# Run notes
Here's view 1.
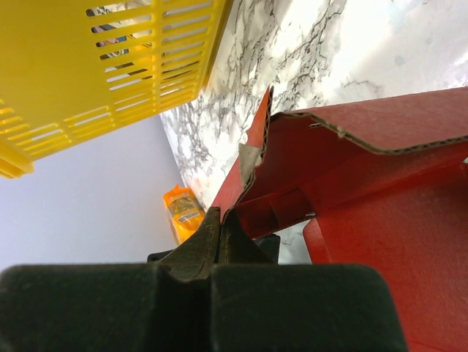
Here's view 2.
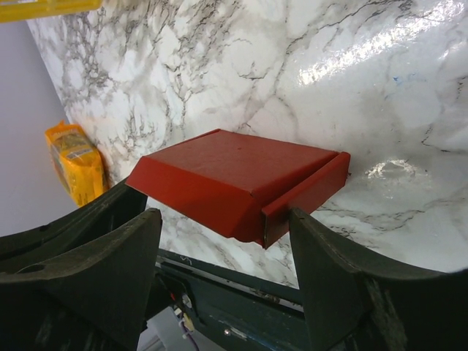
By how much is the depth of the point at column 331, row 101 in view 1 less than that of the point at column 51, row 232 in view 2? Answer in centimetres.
4.0
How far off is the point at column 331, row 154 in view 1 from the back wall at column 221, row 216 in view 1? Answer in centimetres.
6.7
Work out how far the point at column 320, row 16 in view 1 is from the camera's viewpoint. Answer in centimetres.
15.3
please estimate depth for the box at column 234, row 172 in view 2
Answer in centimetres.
16.2
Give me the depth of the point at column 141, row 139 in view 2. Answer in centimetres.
41.0
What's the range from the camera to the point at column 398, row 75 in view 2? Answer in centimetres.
14.4
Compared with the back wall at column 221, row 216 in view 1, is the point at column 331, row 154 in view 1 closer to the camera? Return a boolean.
False
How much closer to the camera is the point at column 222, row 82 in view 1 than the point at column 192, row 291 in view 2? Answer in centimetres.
16.8
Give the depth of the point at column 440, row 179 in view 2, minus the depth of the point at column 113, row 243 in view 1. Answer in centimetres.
-59.4
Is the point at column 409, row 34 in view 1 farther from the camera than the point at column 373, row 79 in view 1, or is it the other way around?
point at column 373, row 79 in view 1
